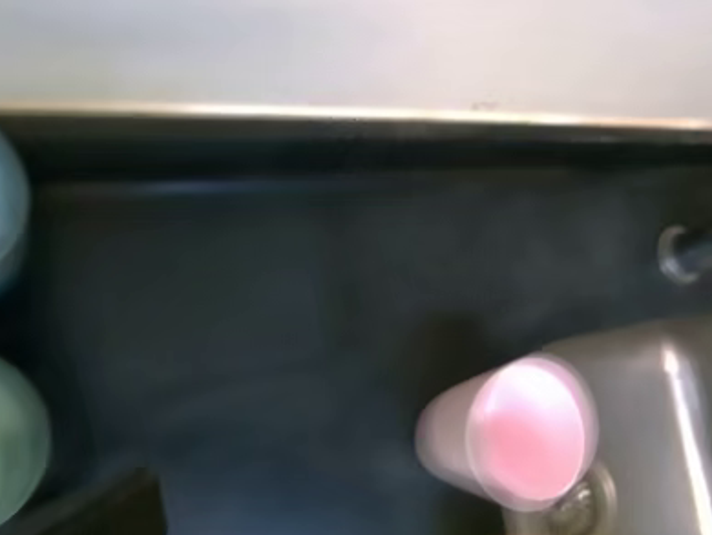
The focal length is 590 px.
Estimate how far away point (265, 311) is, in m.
0.339
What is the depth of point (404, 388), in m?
0.375
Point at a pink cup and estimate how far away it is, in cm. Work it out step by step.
Pixel: (508, 426)
Edges: (484, 375), (538, 509)
Apparent span = sqrt((538 - 484)^2 + (509 - 375)^2) = 144 px
Physical span: about 7.5 cm
Depth = focal length * physical span / apparent span = 590 * 7.5 / 144 = 30.7 cm
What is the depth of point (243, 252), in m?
0.337
